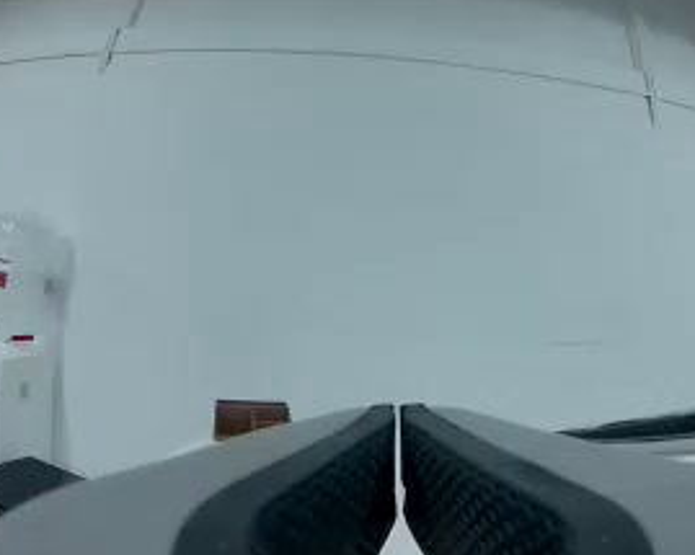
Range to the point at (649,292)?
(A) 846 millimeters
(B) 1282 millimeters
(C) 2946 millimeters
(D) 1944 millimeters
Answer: (B)
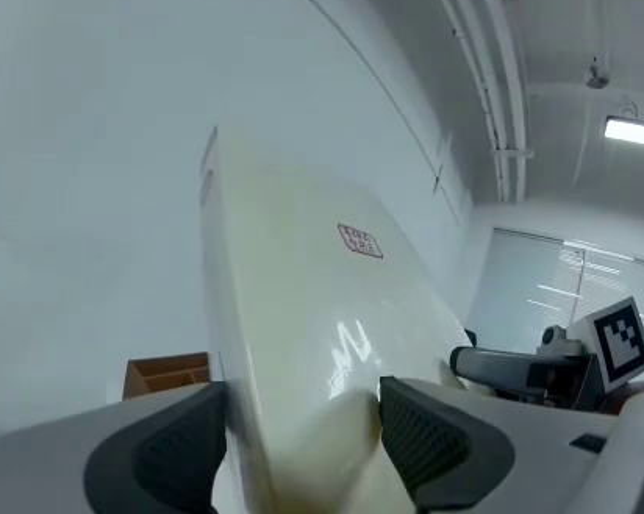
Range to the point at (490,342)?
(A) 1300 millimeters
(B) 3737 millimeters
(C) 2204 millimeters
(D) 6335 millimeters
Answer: (C)
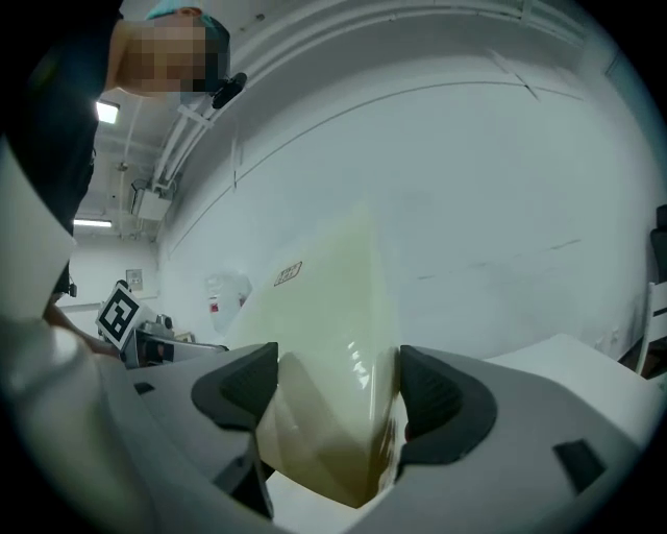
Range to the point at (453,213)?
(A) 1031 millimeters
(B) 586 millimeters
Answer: (B)
